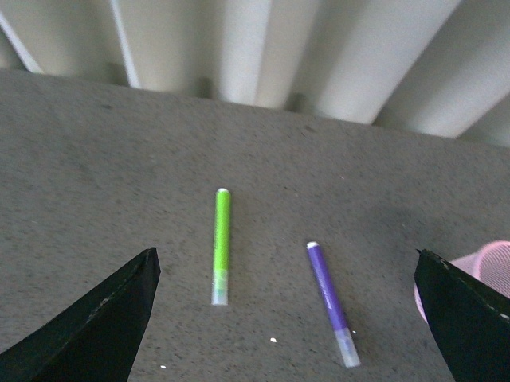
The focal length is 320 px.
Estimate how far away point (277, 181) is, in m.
0.412
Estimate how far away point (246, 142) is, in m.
0.433
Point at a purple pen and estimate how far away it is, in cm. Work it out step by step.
Pixel: (349, 354)
Edges: (312, 242), (353, 366)
Apparent size = sqrt((353 - 312)^2 + (366 - 242)^2) = 131 px
True size ≈ 13.2 cm
Distance = focal length * true size / apparent size = 320 * 13.2 / 131 = 32.2 cm
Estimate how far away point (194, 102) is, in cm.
45.1
